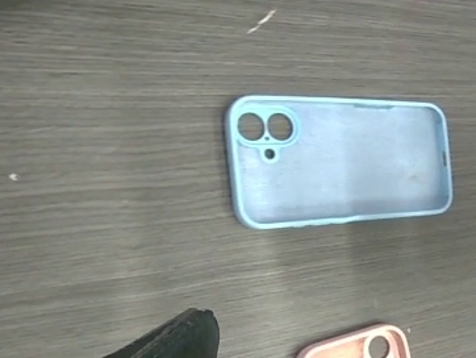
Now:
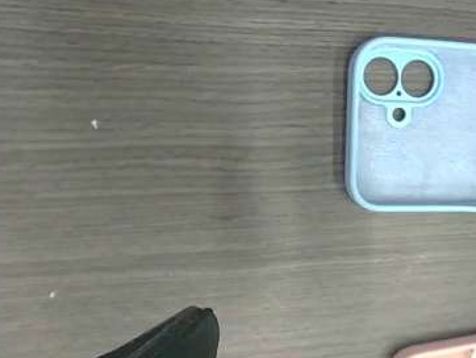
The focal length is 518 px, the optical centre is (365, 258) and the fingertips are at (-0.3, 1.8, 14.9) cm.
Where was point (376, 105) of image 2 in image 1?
[250, 148]
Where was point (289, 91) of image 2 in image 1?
[179, 142]
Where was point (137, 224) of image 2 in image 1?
[57, 259]
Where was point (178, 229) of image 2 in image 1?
[94, 261]
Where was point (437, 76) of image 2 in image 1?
[294, 124]
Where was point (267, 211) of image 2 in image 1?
[171, 239]
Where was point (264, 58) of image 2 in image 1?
[156, 118]
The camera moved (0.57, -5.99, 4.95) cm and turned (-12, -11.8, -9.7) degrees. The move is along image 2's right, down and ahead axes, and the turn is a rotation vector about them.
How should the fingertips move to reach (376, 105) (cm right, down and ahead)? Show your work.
In image 1: (250, 148)
Lens distortion: small
Without the rotation = (250, 148) rotated by (12, 11.8, 9.7) degrees = (385, 21)
Disparity in y = 21 - 105 = -84 px
Pixels from centre = 21 - 258 = -237 px
Depth = (focal length * move down - pixels from centre * move ahead) / disparity = (518 * (-5.99) - (-237) * 4.95) / (-84) = (-3102.82 - (-1173.15)) / (-84) = -1929.67 / (-84) = 23.0 cm
Right of the camera = (x - centre x) * depth / focal length = (376 - 365) * 23.0 / 518 = 0.5 cm
Down from the camera = (y - centre y) * depth / focal length = (105 - 258) * 23.0 / 518 = -6.8 cm
Offset = (right, down, depth) - fingertips = (0.5, -6.8, 23.0) - (-0.3, 1.8, 14.9) = (0.8, -8.6, 8.1) cm
Between the fingers? no
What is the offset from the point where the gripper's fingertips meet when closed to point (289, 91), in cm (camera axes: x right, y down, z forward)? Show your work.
In image 1: (179, 142)
Lens distortion: small
Without the rotation = (179, 142) rotated by (12, 11.8, 9.7) degrees = (315, 7)
Disparity in y = 7 - 91 = -84 px
Pixels from centre = 7 - 258 = -251 px
Depth = (focal length * move down - pixels from centre * move ahead) / disparity = (518 * (-5.99) - (-251) * 4.95) / (-84) = (-3102.82 - (-1242.45)) / (-84) = -1860.37 / (-84) = 22.1 cm
Right of the camera = (x - centre x) * depth / focal length = (289 - 365) * 22.1 / 518 = -3.2 cm
Down from the camera = (y - centre y) * depth / focal length = (91 - 258) * 22.1 / 518 = -7.1 cm
Offset = (right, down, depth) - fingertips = (-3.2, -7.1, 22.1) - (-0.3, 1.8, 14.9) = (-2.9, -8.9, 7.2) cm
Between the fingers? no
